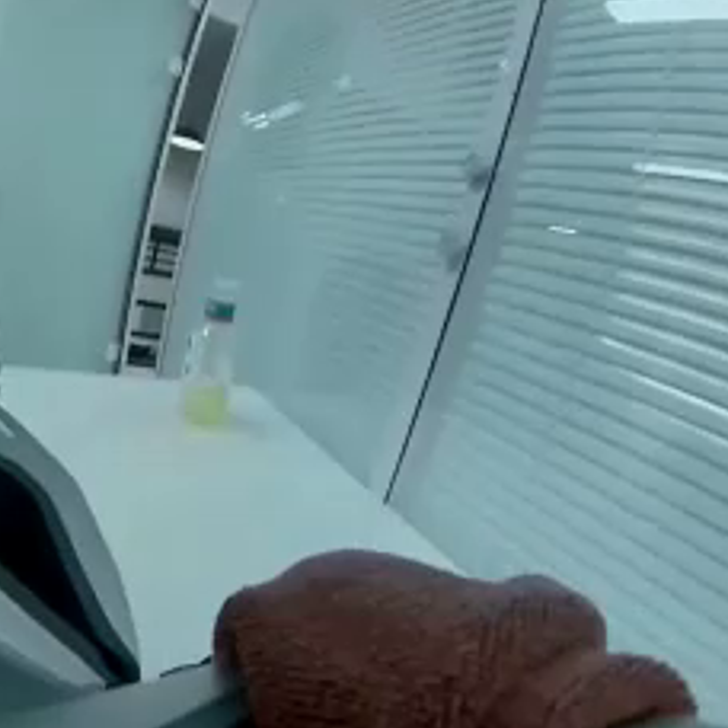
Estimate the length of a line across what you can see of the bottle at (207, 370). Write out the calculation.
Physical size ≈ 18.4 cm
Endpoints: (202, 426), (216, 286)
Size in pixels = √((216 − 202)² + (426 − 286)²) = 141 px
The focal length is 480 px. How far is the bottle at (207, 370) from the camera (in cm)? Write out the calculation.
Depth = focal length × physical size / size in pixels = 480 × 18.4 / 141 = 62.6 cm
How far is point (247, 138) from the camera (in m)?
0.941
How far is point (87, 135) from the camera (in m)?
1.500
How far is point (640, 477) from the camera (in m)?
0.369
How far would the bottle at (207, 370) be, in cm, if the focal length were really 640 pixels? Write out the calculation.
Depth = focal length × physical size / size in pixels = 640 × 18.4 / 141 = 83.5 cm
